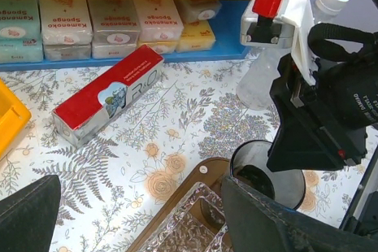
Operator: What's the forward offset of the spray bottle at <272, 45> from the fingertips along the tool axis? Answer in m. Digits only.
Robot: 0.134
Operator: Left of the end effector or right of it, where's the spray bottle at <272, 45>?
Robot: right
